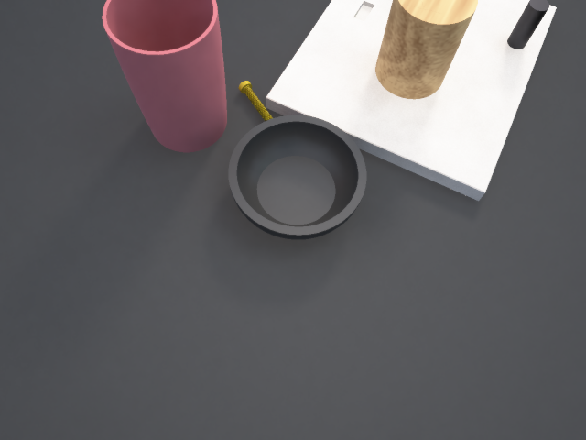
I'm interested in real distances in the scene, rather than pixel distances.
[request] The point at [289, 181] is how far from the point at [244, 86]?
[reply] 6.8 centimeters.
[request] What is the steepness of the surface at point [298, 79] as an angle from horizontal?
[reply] 0°.
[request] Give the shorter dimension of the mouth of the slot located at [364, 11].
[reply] 0.8 centimeters.
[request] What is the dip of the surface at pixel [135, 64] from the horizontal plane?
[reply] 90°.
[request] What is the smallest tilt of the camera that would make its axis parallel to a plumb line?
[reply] 25°.
